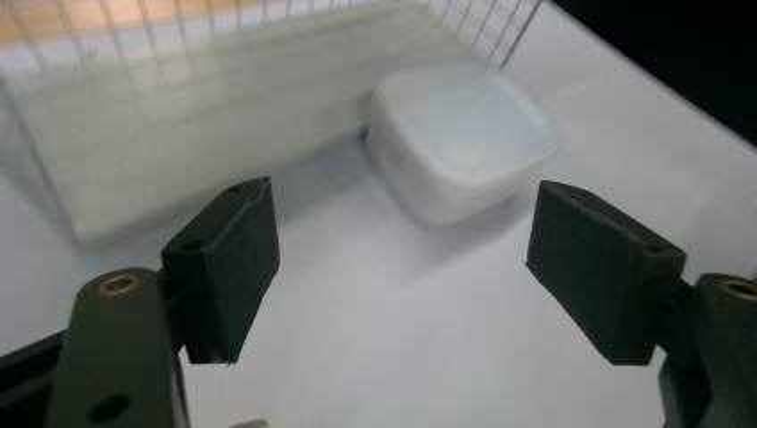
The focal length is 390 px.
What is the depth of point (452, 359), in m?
0.24
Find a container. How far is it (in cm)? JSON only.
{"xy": [465, 141], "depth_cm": 26.0}
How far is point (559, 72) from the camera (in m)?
0.47
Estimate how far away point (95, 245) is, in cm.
22.8
